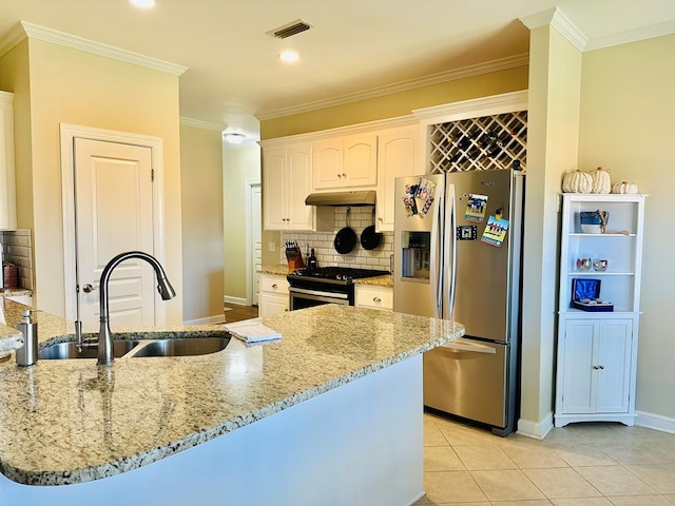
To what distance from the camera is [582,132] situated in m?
3.31

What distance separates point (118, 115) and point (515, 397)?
349 centimetres

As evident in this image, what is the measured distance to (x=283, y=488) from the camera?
1531 mm

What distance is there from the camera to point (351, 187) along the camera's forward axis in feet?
14.2

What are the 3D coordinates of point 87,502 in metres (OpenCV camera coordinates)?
(-0.61, 0.61, 1.13)

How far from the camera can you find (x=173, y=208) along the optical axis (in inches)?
152

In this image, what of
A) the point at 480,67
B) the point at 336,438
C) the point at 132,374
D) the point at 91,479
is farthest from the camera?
the point at 480,67

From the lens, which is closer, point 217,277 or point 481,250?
point 481,250

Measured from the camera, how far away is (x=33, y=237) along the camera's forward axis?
3.13m

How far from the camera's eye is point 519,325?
10.1ft

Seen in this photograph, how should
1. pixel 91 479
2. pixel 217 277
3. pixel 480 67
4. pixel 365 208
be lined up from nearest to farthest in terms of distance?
pixel 91 479 → pixel 480 67 → pixel 365 208 → pixel 217 277

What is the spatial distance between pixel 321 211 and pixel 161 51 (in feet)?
6.65

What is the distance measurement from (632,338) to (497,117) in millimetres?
1790

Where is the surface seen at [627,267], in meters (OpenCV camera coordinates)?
(1.99, 0.10, 3.19)

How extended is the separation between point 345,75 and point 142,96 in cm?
167

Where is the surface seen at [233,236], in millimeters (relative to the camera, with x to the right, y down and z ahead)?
(-1715, -270, 7672)

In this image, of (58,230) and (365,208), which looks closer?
(58,230)

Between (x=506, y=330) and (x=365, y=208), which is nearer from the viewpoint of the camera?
(x=506, y=330)

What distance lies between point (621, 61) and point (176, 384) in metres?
3.42

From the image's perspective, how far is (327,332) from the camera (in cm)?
196

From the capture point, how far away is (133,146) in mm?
3557

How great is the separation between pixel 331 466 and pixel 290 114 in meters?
4.25

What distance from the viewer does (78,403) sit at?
121cm
